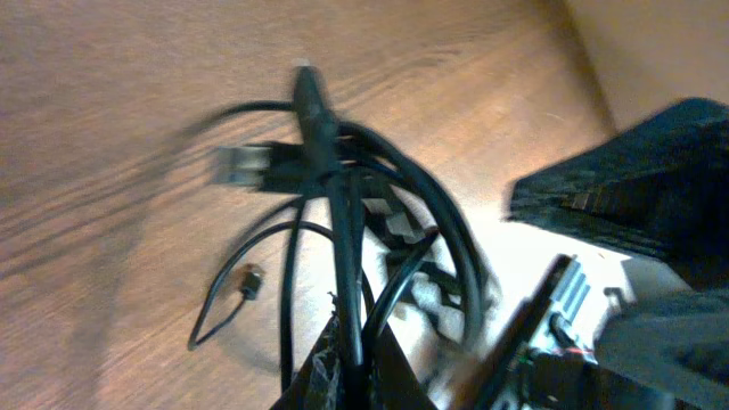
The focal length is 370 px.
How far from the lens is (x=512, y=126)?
0.508m

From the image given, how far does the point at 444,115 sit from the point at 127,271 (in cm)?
34.7

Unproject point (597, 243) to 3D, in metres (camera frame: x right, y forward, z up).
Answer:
(0.097, 0.154, -0.016)

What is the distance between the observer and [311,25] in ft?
1.125

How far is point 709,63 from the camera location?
22.93 inches

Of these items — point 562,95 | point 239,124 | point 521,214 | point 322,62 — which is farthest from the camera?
point 562,95

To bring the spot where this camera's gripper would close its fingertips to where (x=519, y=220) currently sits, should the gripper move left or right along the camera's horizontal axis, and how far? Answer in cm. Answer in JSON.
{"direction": "right", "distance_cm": 6.2}

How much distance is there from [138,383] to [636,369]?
25.7cm

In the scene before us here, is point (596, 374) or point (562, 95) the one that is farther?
point (562, 95)

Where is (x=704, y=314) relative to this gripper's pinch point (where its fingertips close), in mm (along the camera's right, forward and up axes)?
(76, -15, 10)

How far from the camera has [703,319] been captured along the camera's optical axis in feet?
0.267

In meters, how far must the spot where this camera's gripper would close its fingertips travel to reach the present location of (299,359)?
0.216

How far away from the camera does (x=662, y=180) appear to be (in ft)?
0.456

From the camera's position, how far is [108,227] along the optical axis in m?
0.230

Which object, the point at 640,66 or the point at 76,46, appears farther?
the point at 640,66

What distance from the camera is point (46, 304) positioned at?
8.18 inches

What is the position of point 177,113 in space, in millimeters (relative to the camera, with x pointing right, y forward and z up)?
(-135, 264, 66)

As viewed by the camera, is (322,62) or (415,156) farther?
(415,156)

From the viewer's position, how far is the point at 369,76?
37.3 cm

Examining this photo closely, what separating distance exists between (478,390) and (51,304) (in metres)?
0.381

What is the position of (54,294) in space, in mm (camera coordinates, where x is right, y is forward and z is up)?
(-179, 210, -51)

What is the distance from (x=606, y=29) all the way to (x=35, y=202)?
0.821m

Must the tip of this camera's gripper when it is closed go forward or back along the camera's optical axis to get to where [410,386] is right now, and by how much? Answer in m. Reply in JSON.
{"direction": "back", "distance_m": 0.033}

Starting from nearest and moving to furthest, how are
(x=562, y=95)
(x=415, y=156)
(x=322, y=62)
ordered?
(x=322, y=62) → (x=415, y=156) → (x=562, y=95)

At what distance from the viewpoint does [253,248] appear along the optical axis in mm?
280

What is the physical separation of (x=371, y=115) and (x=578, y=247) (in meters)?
0.399

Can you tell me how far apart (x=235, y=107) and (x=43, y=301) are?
17.4 cm
